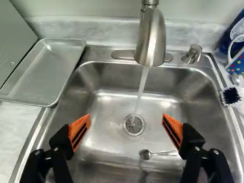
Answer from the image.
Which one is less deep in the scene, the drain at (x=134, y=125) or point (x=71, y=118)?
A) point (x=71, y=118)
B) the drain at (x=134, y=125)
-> A) point (x=71, y=118)
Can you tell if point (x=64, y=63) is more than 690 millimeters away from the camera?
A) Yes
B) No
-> B) No
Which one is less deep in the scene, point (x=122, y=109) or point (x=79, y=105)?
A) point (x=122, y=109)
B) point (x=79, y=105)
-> B) point (x=79, y=105)
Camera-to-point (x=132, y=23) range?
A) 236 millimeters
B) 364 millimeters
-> B) 364 millimeters
